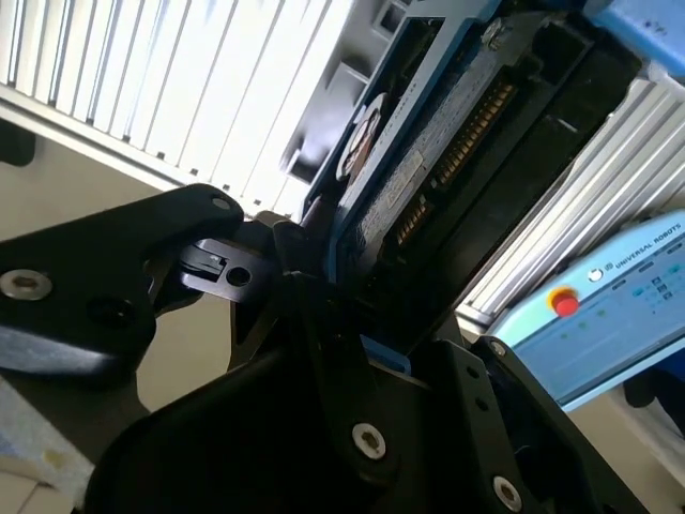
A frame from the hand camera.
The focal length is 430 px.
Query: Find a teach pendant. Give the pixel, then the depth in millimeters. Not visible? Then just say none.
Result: x=610, y=290, 531 mm
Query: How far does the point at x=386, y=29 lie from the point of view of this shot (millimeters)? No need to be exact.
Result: 384 mm
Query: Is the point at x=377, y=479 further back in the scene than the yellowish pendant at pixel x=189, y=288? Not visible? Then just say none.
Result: none
